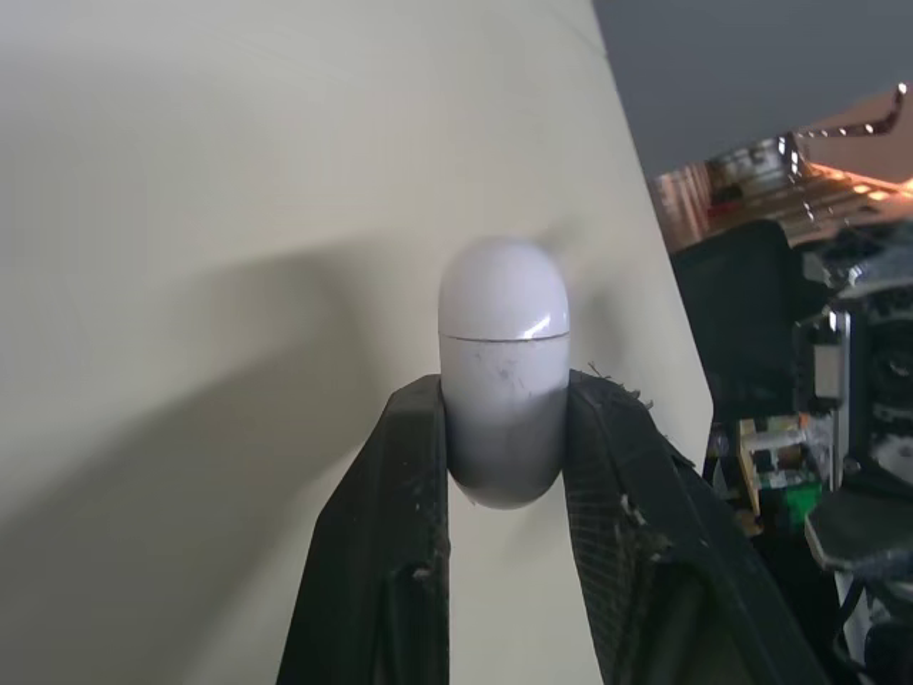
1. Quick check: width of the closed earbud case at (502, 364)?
Roughly 1.9 cm
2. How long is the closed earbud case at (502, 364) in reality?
Roughly 4.2 cm
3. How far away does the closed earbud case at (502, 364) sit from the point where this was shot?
Roughly 8.0 cm
